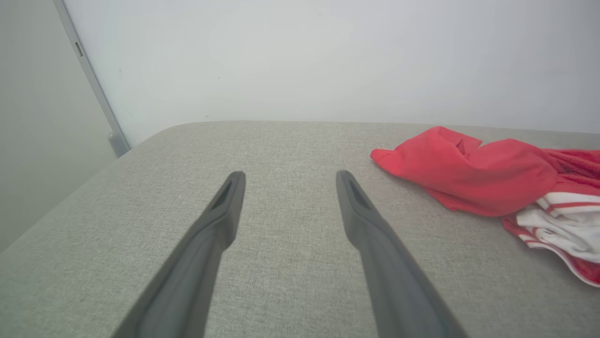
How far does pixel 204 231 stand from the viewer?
0.07 metres

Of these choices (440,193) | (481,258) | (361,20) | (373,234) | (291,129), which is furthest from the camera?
(361,20)

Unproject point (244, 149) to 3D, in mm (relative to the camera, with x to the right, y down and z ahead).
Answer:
(-86, -21, 373)

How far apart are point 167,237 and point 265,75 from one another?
0.50 meters

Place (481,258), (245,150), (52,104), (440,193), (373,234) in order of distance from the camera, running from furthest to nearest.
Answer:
(52,104)
(245,150)
(440,193)
(481,258)
(373,234)

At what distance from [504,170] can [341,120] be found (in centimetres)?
49.0

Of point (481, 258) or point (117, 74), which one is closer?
point (481, 258)

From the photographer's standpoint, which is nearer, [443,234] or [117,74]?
[443,234]

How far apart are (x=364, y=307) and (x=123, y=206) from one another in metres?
0.30

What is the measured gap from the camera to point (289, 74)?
2.005 ft

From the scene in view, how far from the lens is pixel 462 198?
0.23 metres

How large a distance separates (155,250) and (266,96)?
0.52m

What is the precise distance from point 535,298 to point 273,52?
2.046 feet

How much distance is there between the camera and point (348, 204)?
8.8 cm

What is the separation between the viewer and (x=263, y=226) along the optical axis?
9.40 inches

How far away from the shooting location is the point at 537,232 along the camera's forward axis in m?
0.18

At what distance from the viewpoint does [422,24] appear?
1.655 feet

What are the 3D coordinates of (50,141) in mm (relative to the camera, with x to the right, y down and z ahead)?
(-658, -57, 580)

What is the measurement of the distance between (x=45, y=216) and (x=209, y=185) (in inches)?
9.07

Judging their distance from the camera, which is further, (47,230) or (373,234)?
(47,230)

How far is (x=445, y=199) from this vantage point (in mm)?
241

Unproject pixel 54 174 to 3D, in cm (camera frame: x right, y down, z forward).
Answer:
(-66.3, 3.3, 59.6)

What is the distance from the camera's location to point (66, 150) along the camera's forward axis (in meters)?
0.62
